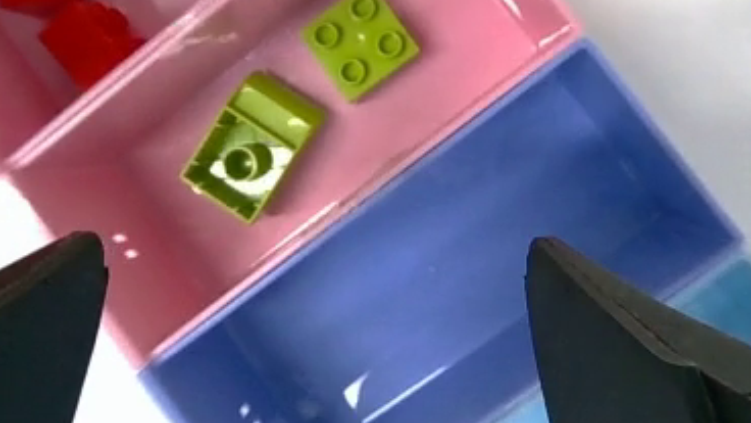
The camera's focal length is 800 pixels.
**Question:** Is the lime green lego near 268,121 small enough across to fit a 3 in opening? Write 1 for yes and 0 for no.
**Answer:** 1

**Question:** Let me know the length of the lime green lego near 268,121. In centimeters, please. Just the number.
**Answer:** 4.8

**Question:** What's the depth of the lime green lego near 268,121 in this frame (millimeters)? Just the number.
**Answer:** 288

